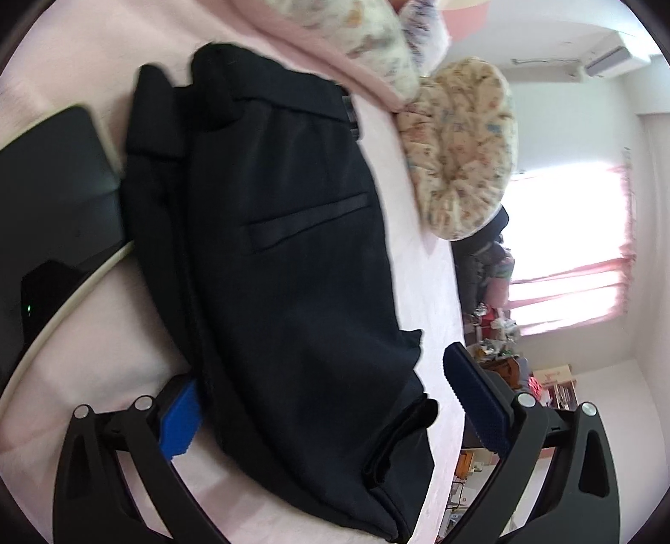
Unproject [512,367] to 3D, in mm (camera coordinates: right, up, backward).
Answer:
(1584, -850, -1837)

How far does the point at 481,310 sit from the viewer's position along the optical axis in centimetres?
220.3

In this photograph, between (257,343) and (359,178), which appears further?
(359,178)

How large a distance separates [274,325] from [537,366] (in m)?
3.663

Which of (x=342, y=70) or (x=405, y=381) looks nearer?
(x=405, y=381)

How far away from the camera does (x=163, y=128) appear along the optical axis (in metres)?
0.079

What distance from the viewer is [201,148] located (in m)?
0.090

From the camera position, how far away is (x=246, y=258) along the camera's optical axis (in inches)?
4.03

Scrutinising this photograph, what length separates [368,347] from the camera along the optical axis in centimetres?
19.3

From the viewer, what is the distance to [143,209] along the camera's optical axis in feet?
0.251

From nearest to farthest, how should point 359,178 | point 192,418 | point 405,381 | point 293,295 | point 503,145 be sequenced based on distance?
point 192,418 → point 293,295 → point 359,178 → point 405,381 → point 503,145

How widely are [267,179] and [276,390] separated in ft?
0.317

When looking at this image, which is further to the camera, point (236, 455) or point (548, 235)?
point (548, 235)

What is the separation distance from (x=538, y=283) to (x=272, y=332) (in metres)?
2.885

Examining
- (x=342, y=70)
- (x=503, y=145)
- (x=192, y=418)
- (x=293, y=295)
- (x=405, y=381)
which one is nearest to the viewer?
(x=192, y=418)

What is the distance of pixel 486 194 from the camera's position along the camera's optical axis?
58.6cm

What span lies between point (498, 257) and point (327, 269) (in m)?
1.779

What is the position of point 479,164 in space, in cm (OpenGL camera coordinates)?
(37.2, 27.9, -56.3)

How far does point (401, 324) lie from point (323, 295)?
274 mm

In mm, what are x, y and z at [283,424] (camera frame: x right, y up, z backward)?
(-25, -73, -110)

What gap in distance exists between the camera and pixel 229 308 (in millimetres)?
94

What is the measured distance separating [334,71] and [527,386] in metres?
2.457

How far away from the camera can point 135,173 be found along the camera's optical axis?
72 millimetres
